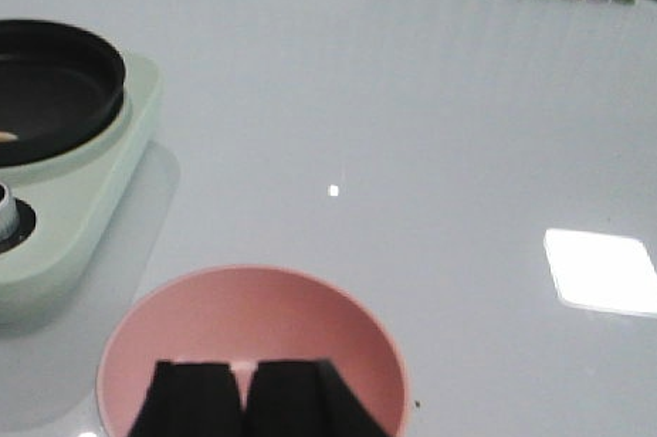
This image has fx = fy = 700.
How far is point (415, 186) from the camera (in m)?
0.52
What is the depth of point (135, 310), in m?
0.34
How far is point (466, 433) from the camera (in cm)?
35.2
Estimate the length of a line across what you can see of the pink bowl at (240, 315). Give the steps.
Real size ≈ 13.2 cm
Edges: (103, 358), (395, 348)
Apparent size = sqrt((395 - 103)^2 + (358 - 348)^2) = 292 px
